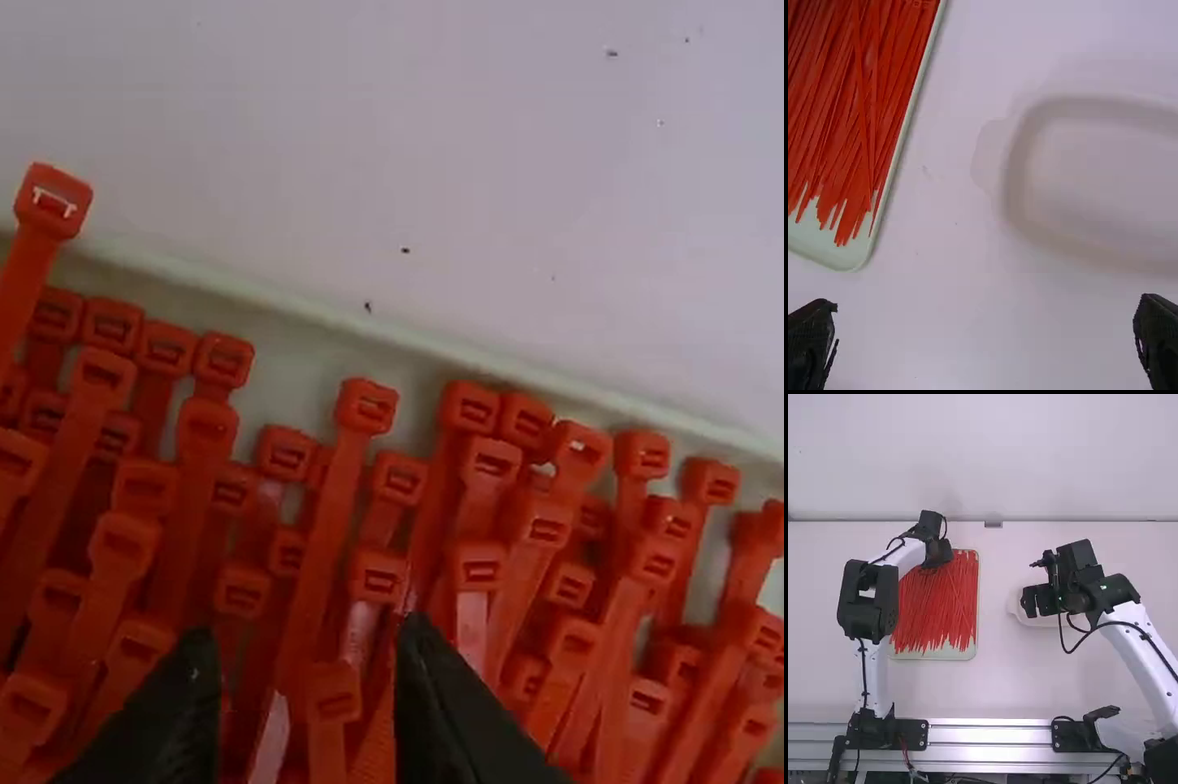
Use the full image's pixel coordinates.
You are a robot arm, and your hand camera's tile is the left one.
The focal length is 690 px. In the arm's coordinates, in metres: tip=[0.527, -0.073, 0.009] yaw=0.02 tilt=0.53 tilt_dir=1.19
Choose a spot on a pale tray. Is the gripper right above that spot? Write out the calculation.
Pale tray: pixel (296, 356)
Where the gripper would land: (286, 620)
Gap right in the image ≈ 0.003 m
Gap up in the image ≈ 0.044 m
Image right, in the arm's axes = (cos(yaw), sin(yaw)) = (cos(0.02), sin(0.02)) = (1.000, 0.020)
Image up, in the arm's axes = (-sin(yaw), cos(yaw)) = (-0.020, 1.000)
Move = gap right * image right + gap up * image up = 0.003 * (1.000, 0.020) + 0.044 * (-0.020, 1.000) = (0.002, 0.044) m
Goal = tip + move = (0.527, -0.073) + (0.002, 0.044) = (0.529, -0.029) m
Length of the move = sqrt(0.002^2 + 0.044^2) = 0.044 m
Lined up (within 0.02 m)? 0.044 >= 0.02, so no
